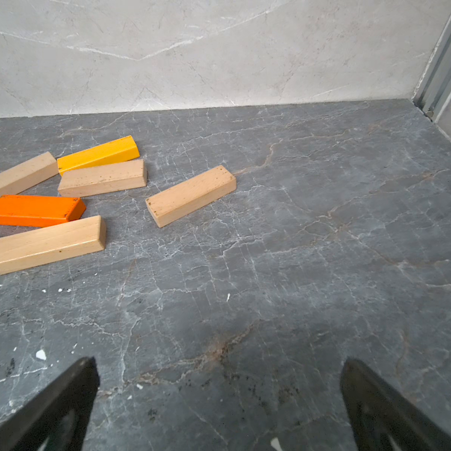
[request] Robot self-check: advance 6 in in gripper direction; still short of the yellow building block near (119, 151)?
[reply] yes
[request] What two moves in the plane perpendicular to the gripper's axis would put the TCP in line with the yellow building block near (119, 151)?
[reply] 4.9 in left and 1.1 in up
